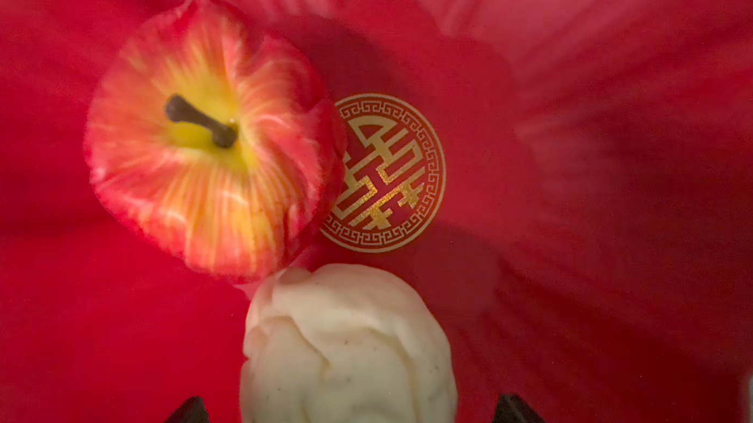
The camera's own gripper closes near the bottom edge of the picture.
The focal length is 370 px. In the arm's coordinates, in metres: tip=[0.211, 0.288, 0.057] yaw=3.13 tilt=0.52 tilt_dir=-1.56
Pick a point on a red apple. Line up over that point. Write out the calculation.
Red apple: pixel (210, 140)
Spot straight below the gripper: (346, 416)
Gap right in the picture ≈ -0.030 m
Gap up in the picture ≈ 0.064 m
Picture right, in the arm's axes = (cos(yaw), sin(yaw)) = (cos(3.13), sin(3.13)) = (-1.000, 0.012)
Picture up, in the arm's axes = (-sin(yaw), cos(yaw)) = (-0.012, -1.000)
Move = gap right · picture right + gap up · picture up = -0.030 · (-1.000, 0.012) + 0.064 · (-0.012, -1.000) = (0.029, -0.064) m
New position = tip + move = (0.211, 0.288) + (0.029, -0.064) = (0.240, 0.224) m
Length of the move = √(0.029² + (-0.064)²) = 0.070 m
Lined up before the move (within 0.02 m)? 0.070 ≥ 0.02, so no
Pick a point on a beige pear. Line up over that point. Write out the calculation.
Beige pear: pixel (339, 338)
Spot straight below the gripper: (346, 416)
Gap right in the picture ≈ -0.001 m
Gap up in the picture ≈ 0.021 m
Picture right, in the arm's axes = (cos(yaw), sin(yaw)) = (cos(3.13), sin(3.13)) = (-1.000, 0.012)
Picture up, in the arm's axes = (-sin(yaw), cos(yaw)) = (-0.012, -1.000)
Move = gap right · picture right + gap up · picture up = -0.001 · (-1.000, 0.012) + 0.021 · (-0.012, -1.000) = (0.001, -0.021) m
New position = tip + move = (0.211, 0.288) + (0.001, -0.021) = (0.212, 0.267) m
Length of the move = √(0.001² + (-0.021)²) = 0.021 m
Lined up before the move (within 0.02 m)? 0.021 ≥ 0.02, so no
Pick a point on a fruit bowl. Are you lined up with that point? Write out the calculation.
Fruit bowl: pixel (604, 57)
Spot straight below the gripper: (346, 416)
Gap right in the picture ≈ 0.091 m
Gap up in the picture ≈ 0.102 m
Picture right, in the arm's axes = (cos(yaw), sin(yaw)) = (cos(3.13), sin(3.13)) = (-1.000, 0.012)
Picture up, in the arm's axes = (-sin(yaw), cos(yaw)) = (-0.012, -1.000)
Move = gap right · picture right + gap up · picture up = 0.091 · (-1.000, 0.012) + 0.102 · (-0.012, -1.000) = (-0.092, -0.101) m
New position = tip + move = (0.211, 0.288) + (-0.092, -0.101) = (0.119, 0.187) m
Length of the move = √((-0.092)² + (-0.101)²) = 0.137 m
Lined up (within 0.02 m)? 0.137 ≥ 0.02, so no
